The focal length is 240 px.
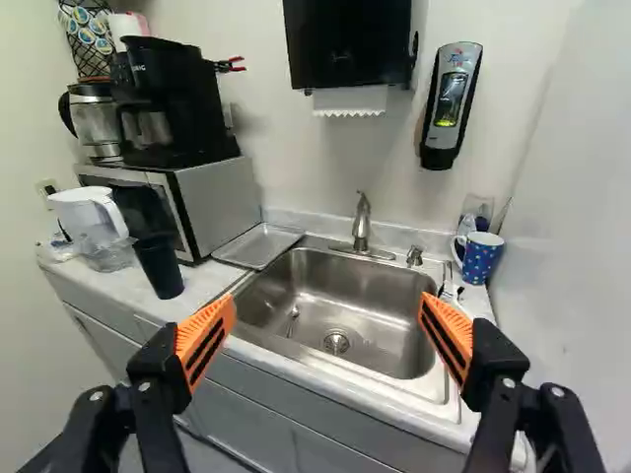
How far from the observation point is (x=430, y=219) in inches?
32.02

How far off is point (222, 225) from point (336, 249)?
427mm

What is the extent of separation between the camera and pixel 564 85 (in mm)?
457

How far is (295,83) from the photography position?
1.933 ft

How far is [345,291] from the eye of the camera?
0.873 m

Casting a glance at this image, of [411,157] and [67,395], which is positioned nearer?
[411,157]

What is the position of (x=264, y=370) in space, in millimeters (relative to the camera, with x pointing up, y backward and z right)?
(-266, -505, -131)

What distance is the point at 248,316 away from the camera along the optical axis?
0.728m

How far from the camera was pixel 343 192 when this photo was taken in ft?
2.923

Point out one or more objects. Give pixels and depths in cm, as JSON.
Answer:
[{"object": "dark tumbler", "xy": [160, 269], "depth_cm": 60.3}, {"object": "counter", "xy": [204, 286], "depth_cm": 70.6}, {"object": "faucet", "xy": [362, 225], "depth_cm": 78.5}, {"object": "sink", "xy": [380, 345], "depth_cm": 74.5}, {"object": "shallow metal tray", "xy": [258, 245], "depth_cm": 89.8}, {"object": "blue dotted mug", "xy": [482, 258], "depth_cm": 64.8}]

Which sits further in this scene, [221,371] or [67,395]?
[67,395]

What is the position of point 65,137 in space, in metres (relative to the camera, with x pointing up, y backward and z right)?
(0.402, -0.832, -0.957)

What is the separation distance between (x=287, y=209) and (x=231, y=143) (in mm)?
321

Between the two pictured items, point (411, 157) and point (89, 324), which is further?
point (89, 324)

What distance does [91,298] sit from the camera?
29.17 inches

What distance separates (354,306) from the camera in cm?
86.5

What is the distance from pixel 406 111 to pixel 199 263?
0.822 m

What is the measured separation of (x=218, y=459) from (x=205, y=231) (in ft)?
3.184
